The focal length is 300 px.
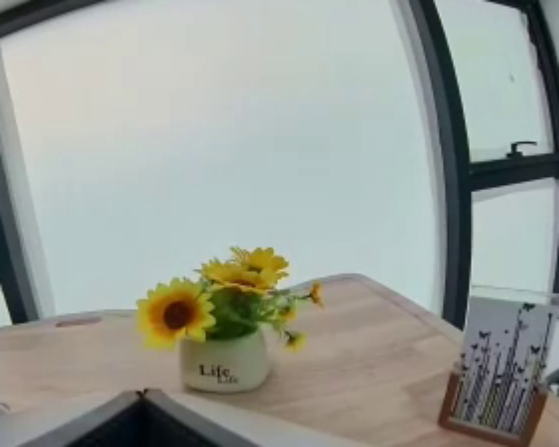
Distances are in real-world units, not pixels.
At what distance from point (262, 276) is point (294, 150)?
737 mm

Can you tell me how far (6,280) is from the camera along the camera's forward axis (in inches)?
28.39

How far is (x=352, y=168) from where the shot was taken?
1.135m

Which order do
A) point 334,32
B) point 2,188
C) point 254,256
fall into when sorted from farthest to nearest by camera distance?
point 334,32 → point 2,188 → point 254,256

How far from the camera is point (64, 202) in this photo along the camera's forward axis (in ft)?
2.771

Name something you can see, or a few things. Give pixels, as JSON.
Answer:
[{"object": "card holder", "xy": [496, 378]}]

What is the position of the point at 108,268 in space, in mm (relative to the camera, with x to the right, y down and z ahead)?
(-577, 158, 921)

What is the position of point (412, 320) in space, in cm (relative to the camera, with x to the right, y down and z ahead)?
(23.7, 15.9, 54.2)

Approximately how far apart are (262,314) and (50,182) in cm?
90.2

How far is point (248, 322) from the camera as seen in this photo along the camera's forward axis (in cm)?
36.5

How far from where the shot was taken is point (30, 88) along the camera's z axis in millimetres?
753

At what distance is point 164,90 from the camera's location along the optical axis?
35.53 inches

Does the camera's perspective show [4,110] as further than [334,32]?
No

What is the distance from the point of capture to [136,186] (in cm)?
91.4

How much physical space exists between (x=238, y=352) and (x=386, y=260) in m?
0.978

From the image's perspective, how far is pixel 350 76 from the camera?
3.591ft

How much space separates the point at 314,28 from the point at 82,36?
801mm

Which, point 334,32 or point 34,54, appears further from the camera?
point 334,32
